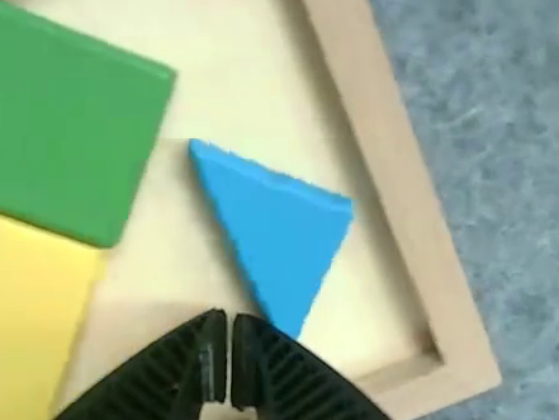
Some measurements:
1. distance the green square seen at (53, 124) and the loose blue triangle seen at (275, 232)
1.7 inches
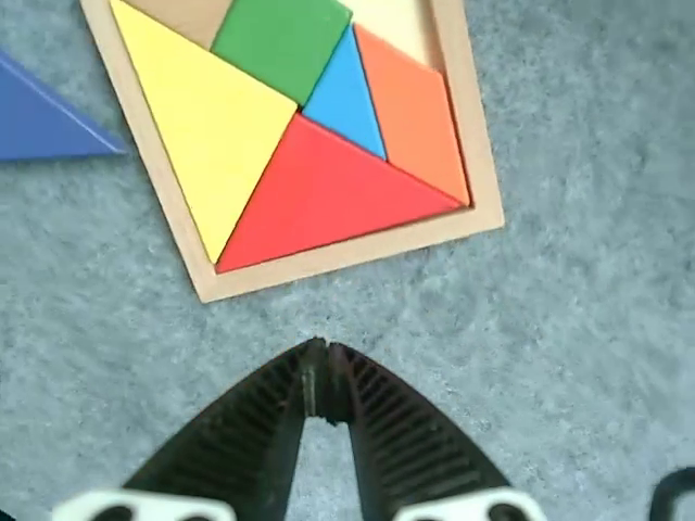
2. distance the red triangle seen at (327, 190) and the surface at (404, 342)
2.9 inches
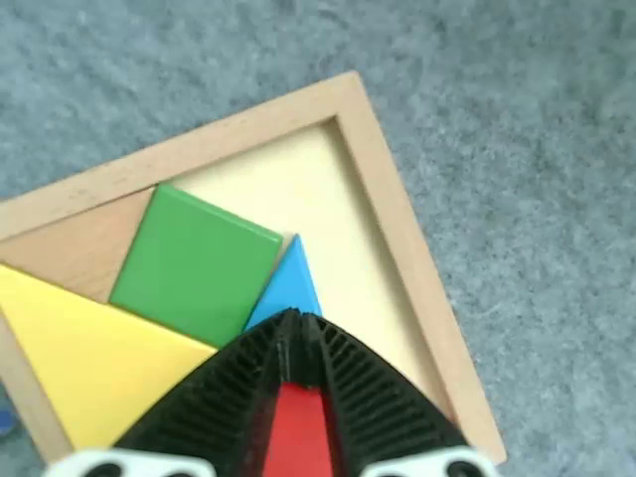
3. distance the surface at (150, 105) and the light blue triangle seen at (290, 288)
2.5 inches
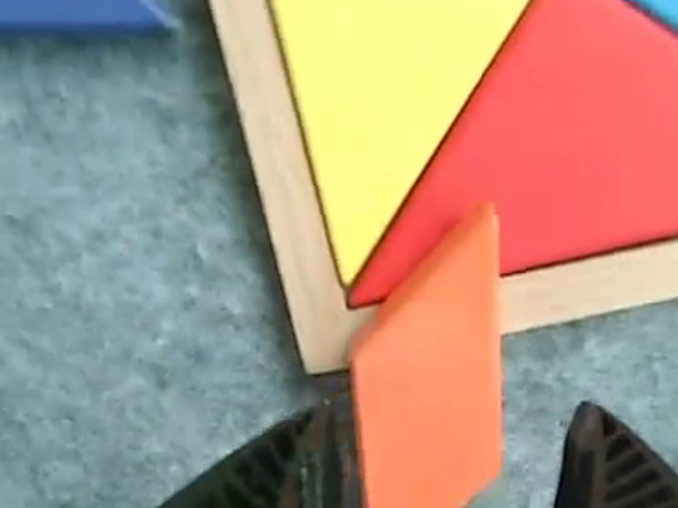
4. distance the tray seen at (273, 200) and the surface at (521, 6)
2.0 inches
